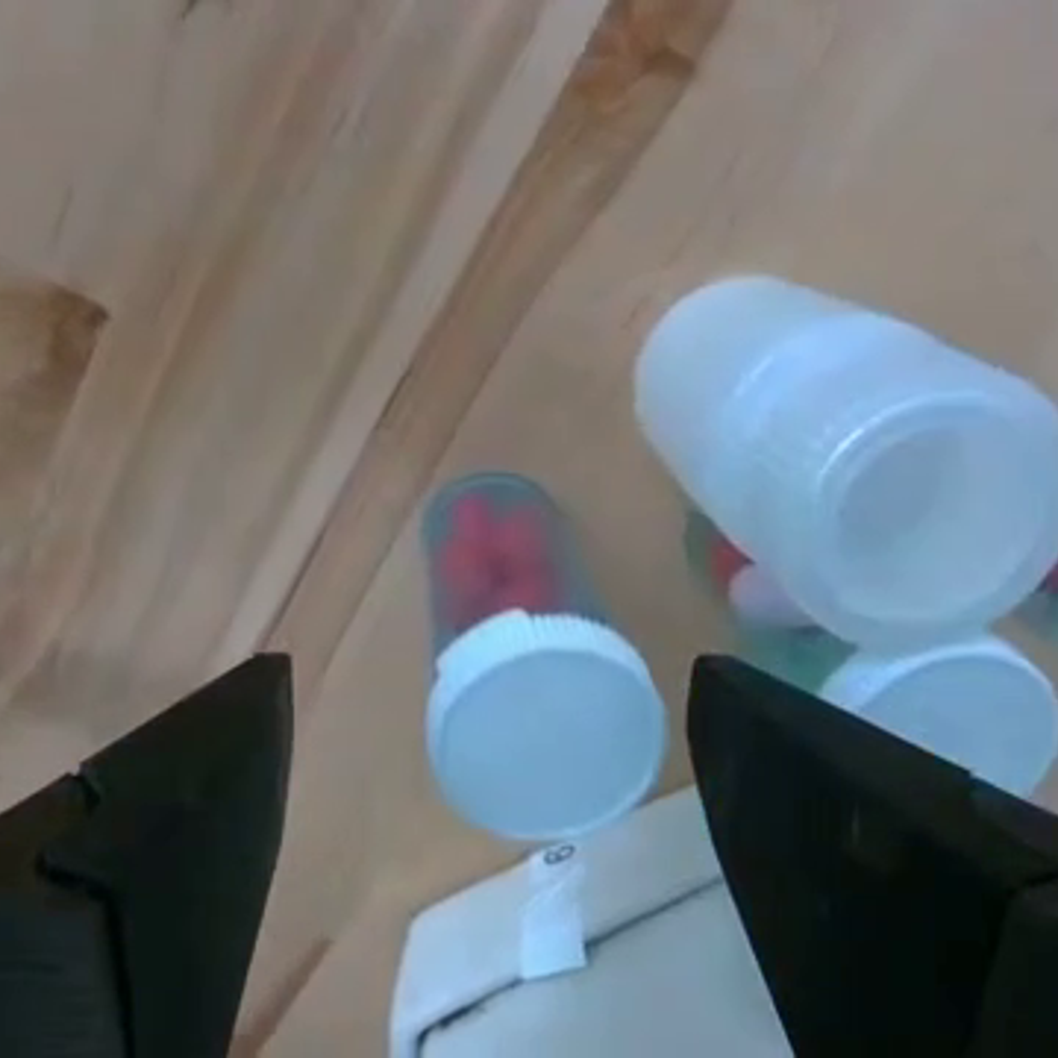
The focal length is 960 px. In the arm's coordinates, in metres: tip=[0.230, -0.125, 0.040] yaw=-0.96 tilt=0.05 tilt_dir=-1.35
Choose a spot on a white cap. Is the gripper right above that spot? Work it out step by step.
White cap: at (542, 721)
Where the gripper would land: (510, 697)
Error right in the picture ≈ 0.004 m
Error up in the picture ≈ -0.003 m
Picture right, in the arm's axes = (cos(yaw), sin(yaw)) = (cos(-0.96), sin(-0.96)) = (0.574, -0.819)
Picture up, in the arm's axes = (-sin(yaw), cos(yaw)) = (0.819, 0.574)
Move = error right × picture right + error up × picture up = 0.004 × (0.574, -0.819) + (-0.003) × (0.819, 0.574) = (0.000, -0.005) m
Target = tip + move = (0.230, -0.125) + (0.000, -0.005) = (0.230, -0.130) m
Distance to move = √(0.000² + (-0.005)²) = 0.005 m
Lined up (within 0.02 m)? 0.005 < 0.02, so yes
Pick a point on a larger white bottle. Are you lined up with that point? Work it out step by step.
Larger white bottle: at (859, 456)
Where the gripper would land: (510, 697)
Error right in the picture ≈ 0.037 m
Error up in the picture ≈ 0.029 m
Picture right, in the arm's axes = (cos(yaw), sin(yaw)) = (cos(-0.96), sin(-0.96)) = (0.574, -0.819)
Picture up, in the arm's axes = (-sin(yaw), cos(yaw)) = (0.819, 0.574)
Move = error right × picture right + error up × picture up = 0.037 × (0.574, -0.819) + 0.029 × (0.819, 0.574) = (0.045, -0.014) m
Target = tip + move = (0.230, -0.125) + (0.045, -0.014) = (0.275, -0.139) m
Distance to move = √(0.045² + (-0.014)²) = 0.047 m
Lined up (within 0.02 m)? 0.047 ≥ 0.02, so no
